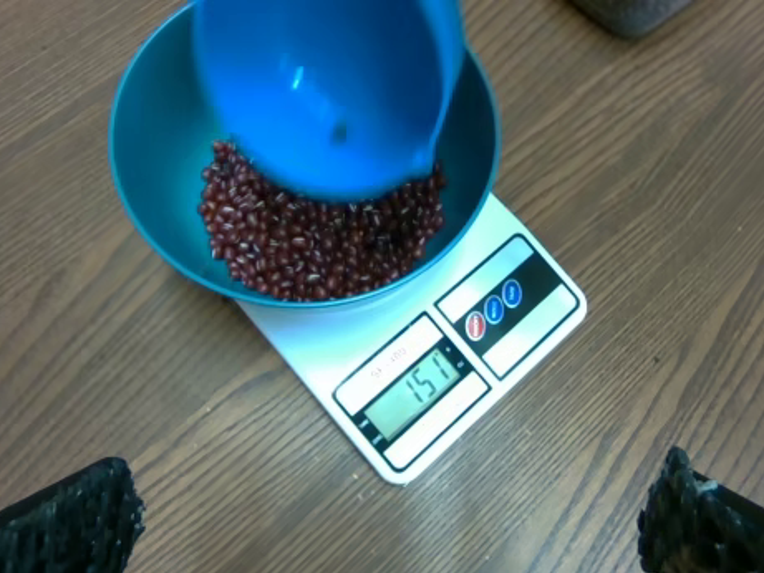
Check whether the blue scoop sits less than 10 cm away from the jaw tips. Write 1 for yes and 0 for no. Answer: 0
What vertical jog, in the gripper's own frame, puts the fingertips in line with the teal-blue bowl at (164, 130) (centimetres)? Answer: up 3.2 cm
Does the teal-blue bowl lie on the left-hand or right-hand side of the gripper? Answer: left
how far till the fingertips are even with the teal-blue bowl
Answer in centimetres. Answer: roughly 19.9 cm
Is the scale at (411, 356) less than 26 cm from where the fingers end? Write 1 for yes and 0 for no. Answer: 1
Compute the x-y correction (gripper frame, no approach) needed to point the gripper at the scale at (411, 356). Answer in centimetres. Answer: right 0.5 cm / down 8.3 cm
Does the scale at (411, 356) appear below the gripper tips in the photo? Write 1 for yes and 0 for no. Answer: 0
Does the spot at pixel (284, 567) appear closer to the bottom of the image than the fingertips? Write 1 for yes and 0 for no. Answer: 1
